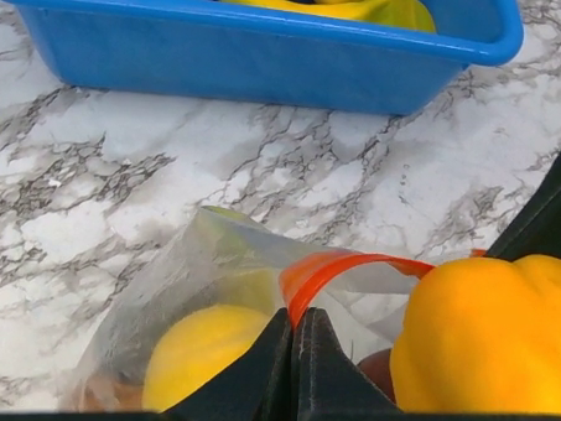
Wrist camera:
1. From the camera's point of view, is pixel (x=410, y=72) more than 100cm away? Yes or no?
No.
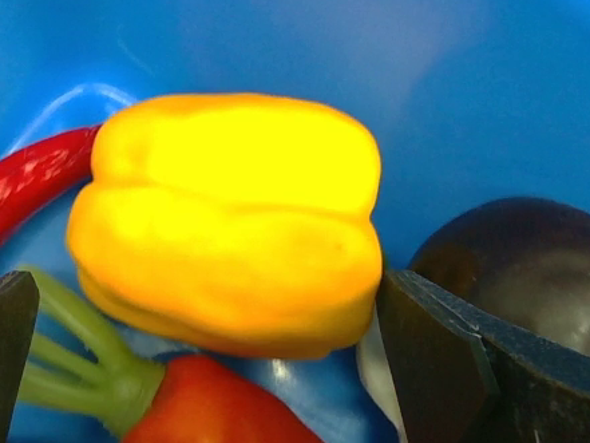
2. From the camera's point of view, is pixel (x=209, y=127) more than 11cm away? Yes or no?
Yes.
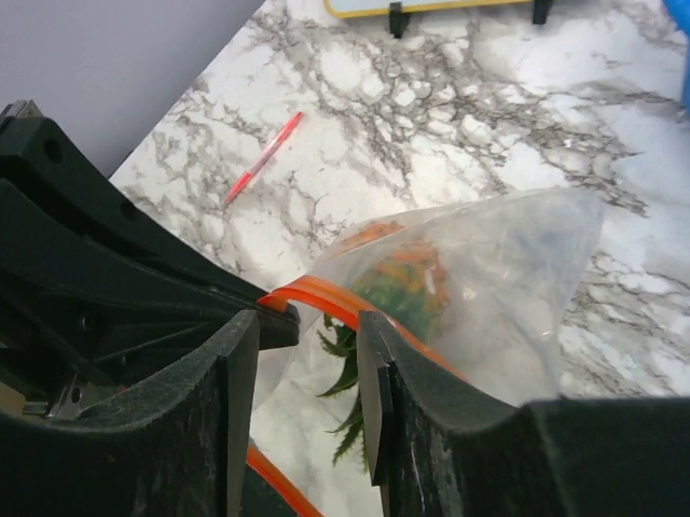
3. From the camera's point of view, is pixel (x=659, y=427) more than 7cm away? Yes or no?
No.
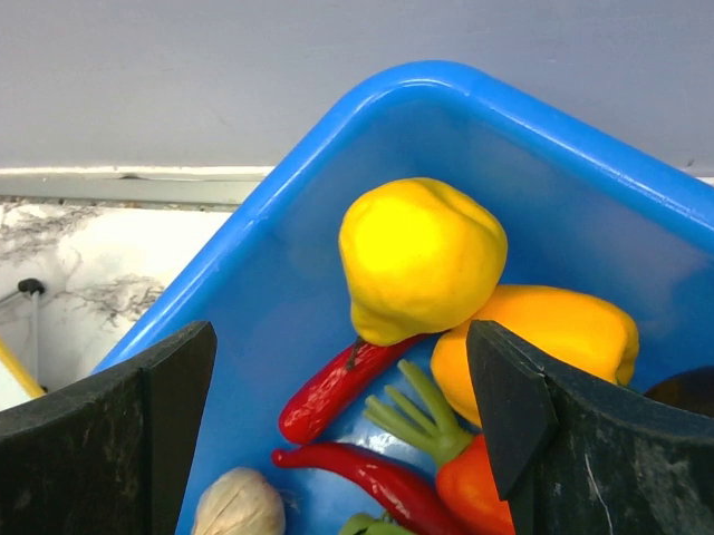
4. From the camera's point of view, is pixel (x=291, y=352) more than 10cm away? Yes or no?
Yes.
